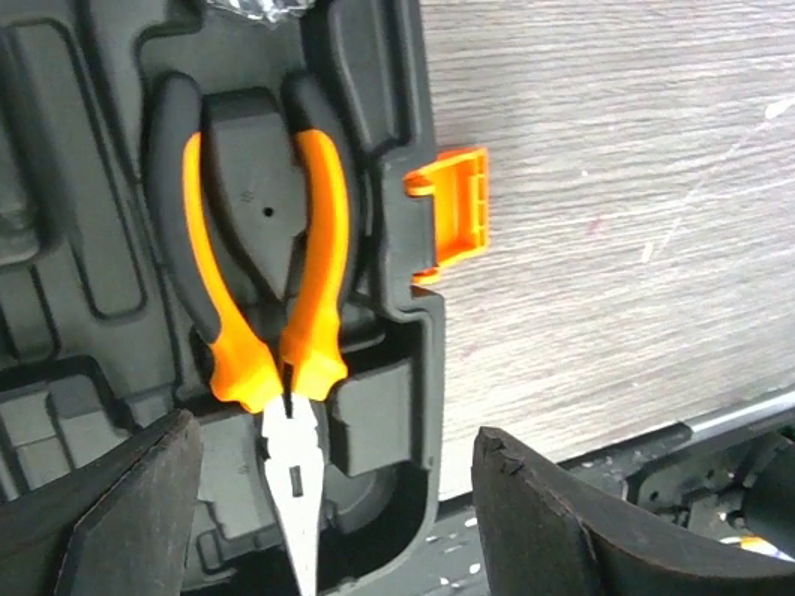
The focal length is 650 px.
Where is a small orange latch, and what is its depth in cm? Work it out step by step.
Position in the image: (452, 180)
Endpoints: (445, 153), (453, 263)
Apparent span = √((453 − 445)² + (263 − 153)²) = 110 px
Physical span ≈ 3.8 cm
Distance = focal length × physical span ÷ apparent span = 650 × 3.8 ÷ 110 = 22.5 cm
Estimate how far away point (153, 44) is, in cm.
16.5
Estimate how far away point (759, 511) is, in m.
0.35
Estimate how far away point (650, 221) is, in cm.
27.7
